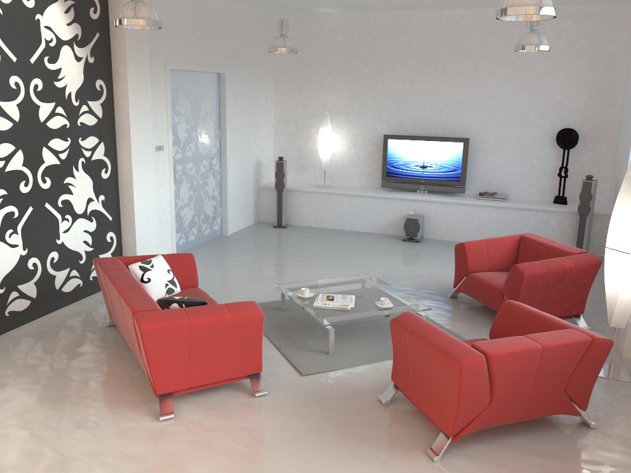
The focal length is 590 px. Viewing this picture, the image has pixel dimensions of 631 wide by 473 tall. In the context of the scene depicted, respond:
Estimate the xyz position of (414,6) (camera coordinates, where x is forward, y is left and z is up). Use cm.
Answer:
(884, -149, 345)

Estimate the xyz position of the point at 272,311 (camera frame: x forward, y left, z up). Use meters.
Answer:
(6.09, 0.44, -0.77)

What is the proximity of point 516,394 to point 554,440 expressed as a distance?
53 centimetres

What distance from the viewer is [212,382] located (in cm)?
429

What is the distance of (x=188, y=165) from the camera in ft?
26.9

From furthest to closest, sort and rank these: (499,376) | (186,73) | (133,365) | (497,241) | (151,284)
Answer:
(186,73) → (497,241) → (151,284) → (133,365) → (499,376)

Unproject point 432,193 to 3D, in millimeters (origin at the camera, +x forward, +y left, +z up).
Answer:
(9593, -1900, 703)

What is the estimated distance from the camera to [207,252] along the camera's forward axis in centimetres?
829

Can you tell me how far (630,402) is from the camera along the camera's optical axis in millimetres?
4436

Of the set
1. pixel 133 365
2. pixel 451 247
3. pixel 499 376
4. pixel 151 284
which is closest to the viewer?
pixel 499 376

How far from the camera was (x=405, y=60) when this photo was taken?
9480 millimetres

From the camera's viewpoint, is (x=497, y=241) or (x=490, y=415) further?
(x=497, y=241)

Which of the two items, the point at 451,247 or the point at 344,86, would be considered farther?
the point at 344,86

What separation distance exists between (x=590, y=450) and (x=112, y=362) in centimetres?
364

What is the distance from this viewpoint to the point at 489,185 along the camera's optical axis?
945 cm

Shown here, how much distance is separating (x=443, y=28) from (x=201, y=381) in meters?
7.11

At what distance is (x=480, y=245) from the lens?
635 cm

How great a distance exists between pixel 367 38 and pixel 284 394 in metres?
6.89

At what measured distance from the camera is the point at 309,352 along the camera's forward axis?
5144 millimetres

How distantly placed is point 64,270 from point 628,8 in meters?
8.13

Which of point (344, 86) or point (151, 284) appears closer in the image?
point (151, 284)

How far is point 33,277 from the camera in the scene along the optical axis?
5669 millimetres

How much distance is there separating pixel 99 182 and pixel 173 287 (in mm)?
1817
